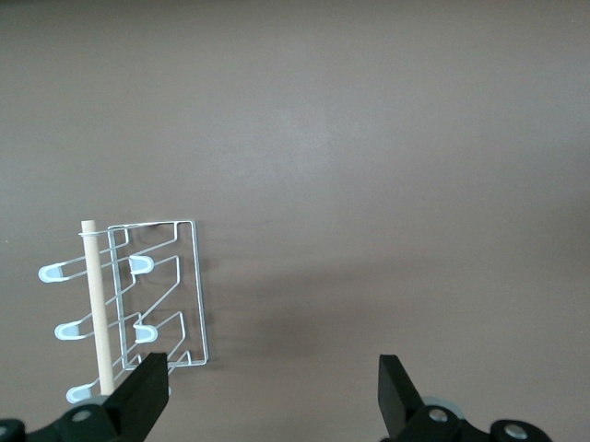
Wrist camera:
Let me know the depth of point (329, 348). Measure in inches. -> 21.7 in
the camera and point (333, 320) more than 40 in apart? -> No
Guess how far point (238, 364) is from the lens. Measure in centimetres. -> 55.4 cm
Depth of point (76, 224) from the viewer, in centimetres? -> 53.4 cm
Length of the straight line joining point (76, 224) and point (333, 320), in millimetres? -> 414 mm
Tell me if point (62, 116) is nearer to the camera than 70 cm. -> Yes
